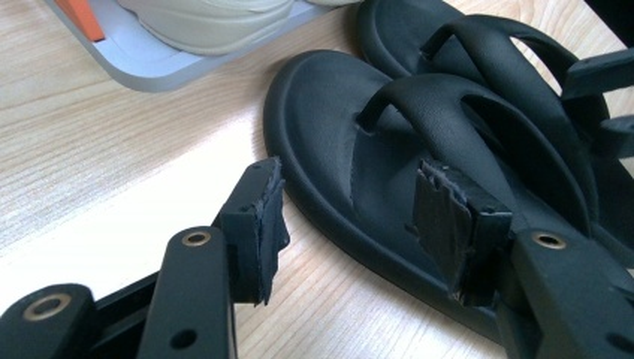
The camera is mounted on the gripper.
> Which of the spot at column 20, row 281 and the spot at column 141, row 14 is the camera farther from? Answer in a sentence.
That would be the spot at column 141, row 14.
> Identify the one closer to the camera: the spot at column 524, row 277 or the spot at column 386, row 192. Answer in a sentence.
The spot at column 524, row 277 is the nearer one.
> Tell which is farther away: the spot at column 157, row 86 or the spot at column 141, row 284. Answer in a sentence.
The spot at column 157, row 86 is deeper.
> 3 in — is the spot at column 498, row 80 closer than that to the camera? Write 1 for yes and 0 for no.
0
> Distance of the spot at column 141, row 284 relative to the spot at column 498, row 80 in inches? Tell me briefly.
roughly 8.2 in
